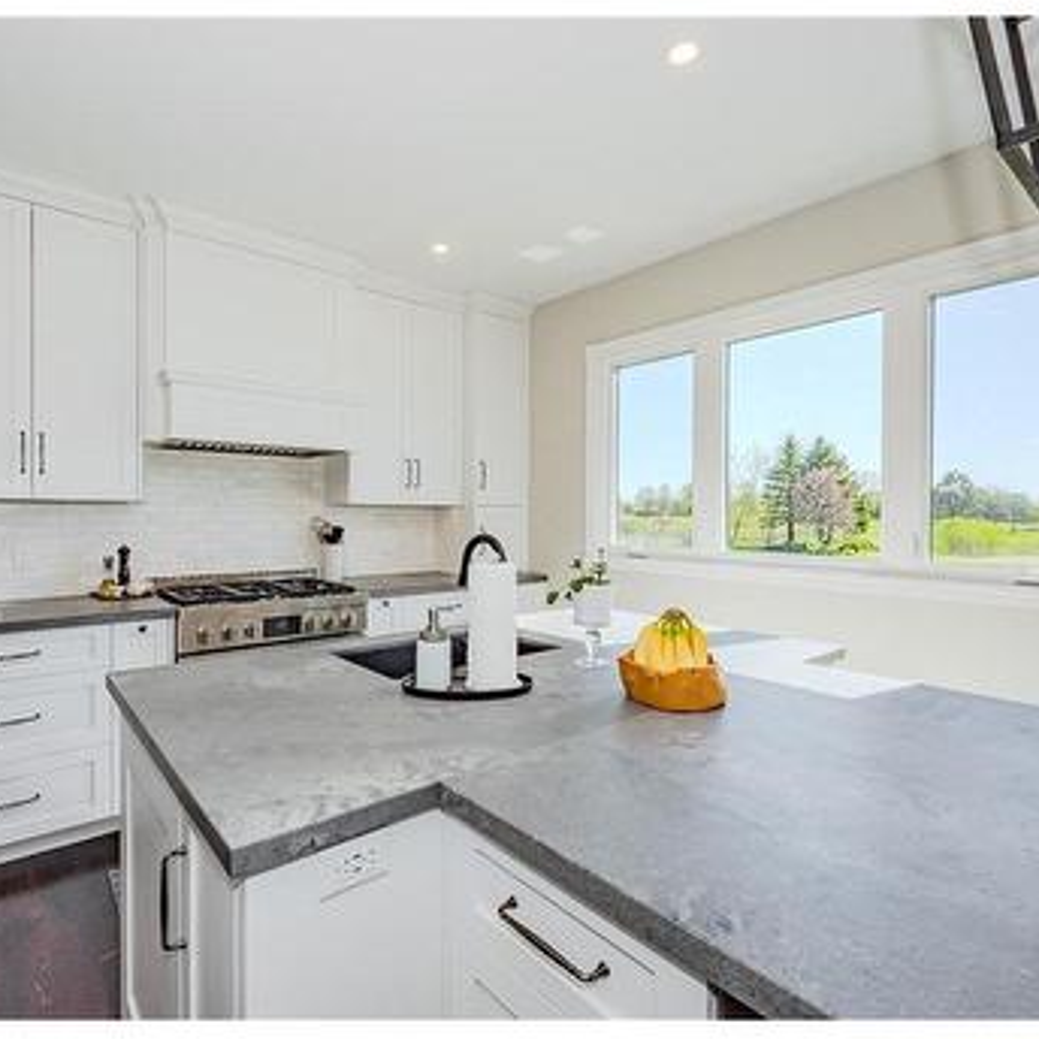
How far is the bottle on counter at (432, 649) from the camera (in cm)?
141.2
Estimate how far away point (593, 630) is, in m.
1.722
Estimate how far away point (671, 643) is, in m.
1.372
